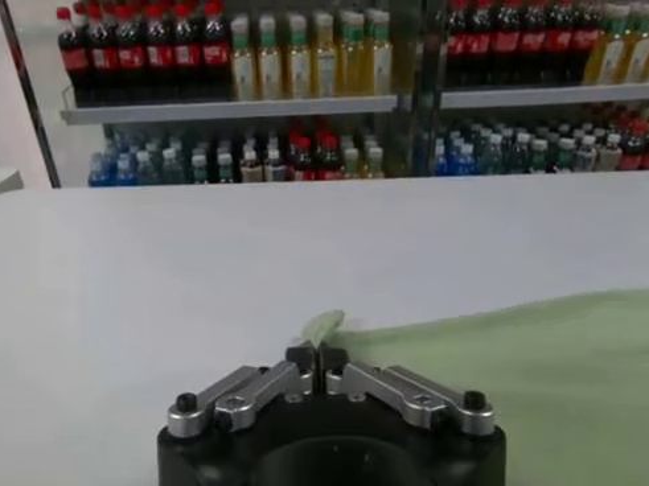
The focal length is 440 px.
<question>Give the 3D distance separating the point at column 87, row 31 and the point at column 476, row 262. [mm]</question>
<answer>1161</answer>
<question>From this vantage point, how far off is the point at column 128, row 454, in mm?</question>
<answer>166</answer>
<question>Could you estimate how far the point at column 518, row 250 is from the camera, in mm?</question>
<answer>317</answer>
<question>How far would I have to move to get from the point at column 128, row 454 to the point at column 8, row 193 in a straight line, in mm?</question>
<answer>352</answer>
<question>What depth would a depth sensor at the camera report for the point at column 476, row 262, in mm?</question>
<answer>303</answer>
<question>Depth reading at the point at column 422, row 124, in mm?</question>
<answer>1147</answer>
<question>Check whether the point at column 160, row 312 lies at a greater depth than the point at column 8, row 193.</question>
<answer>no</answer>
